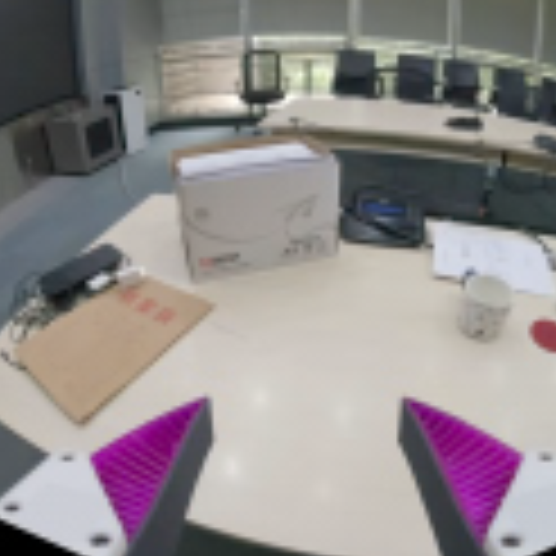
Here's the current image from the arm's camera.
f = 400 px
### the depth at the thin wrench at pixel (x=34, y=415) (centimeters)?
I don't see a thin wrench.

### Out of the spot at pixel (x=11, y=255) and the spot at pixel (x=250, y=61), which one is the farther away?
That's the spot at pixel (x=250, y=61).

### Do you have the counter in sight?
Yes

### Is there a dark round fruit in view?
No

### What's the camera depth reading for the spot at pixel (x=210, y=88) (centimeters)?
502 cm from the camera.

